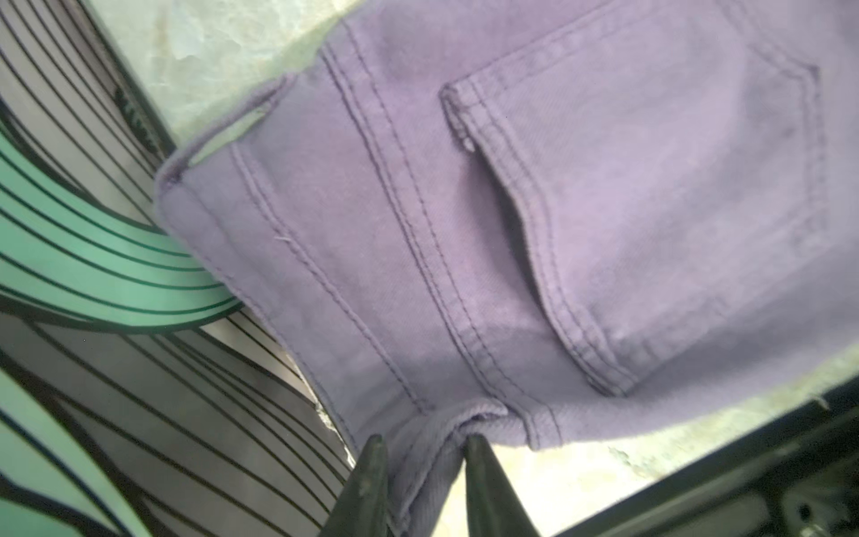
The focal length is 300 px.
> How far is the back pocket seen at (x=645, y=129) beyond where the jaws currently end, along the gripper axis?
5.3 centimeters.
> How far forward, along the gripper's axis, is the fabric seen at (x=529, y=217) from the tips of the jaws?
Around 3.8 centimeters to go.
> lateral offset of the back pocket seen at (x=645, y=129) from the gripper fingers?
Roughly 7.8 centimeters right.
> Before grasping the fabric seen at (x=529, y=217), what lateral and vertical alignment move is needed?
Move 3.6 centimeters right and 5.7 centimeters up to align with the fabric seen at (x=529, y=217).
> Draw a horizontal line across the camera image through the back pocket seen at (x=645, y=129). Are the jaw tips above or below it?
The jaw tips appear below the back pocket seen at (x=645, y=129) in the camera image.
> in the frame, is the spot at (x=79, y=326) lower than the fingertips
No.
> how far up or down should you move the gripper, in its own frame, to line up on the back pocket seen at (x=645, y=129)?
Roughly 8.2 centimeters up.
